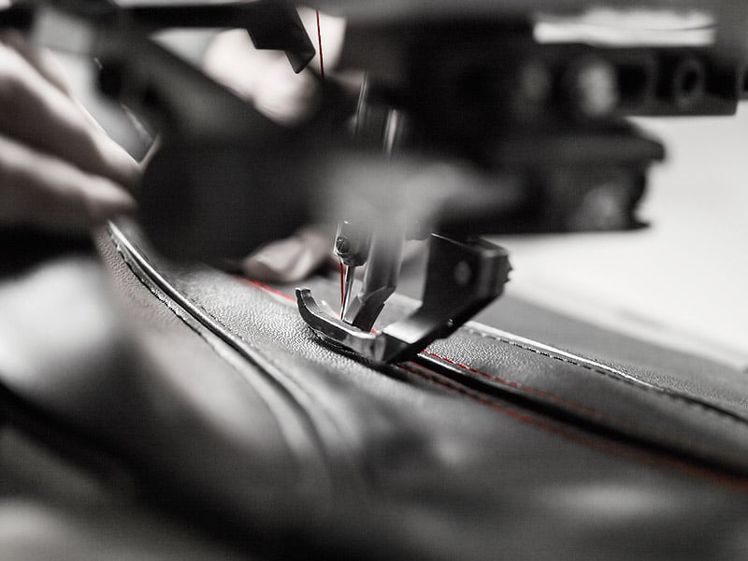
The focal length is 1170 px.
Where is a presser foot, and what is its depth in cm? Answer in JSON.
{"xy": [437, 310], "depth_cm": 20.1}
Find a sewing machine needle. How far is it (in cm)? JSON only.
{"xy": [347, 287], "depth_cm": 22.5}
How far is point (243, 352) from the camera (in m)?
0.199
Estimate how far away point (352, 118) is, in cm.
19.3
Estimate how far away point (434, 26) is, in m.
0.159
